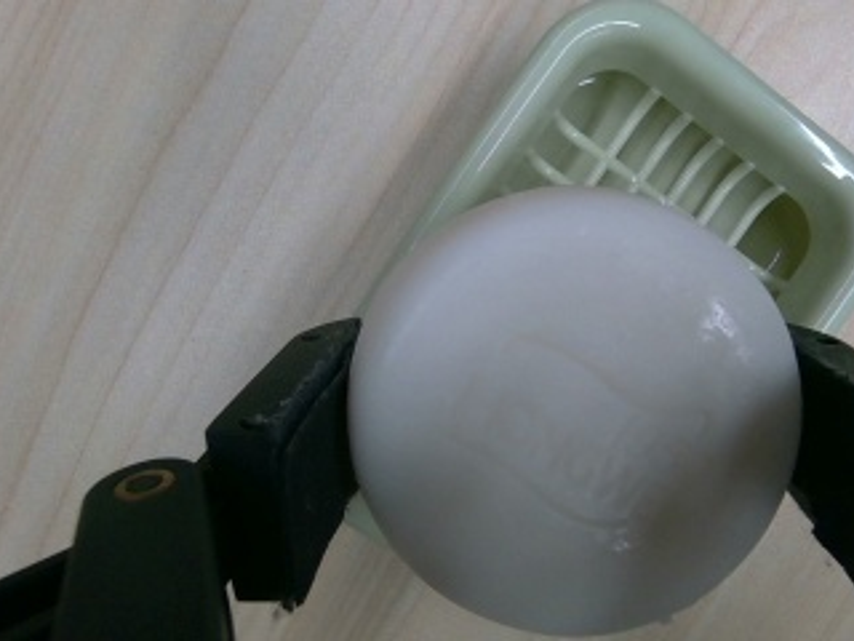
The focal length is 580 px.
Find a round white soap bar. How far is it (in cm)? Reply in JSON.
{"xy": [575, 388], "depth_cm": 7.4}
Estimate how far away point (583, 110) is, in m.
0.135
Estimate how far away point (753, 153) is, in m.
0.124
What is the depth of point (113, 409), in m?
0.146
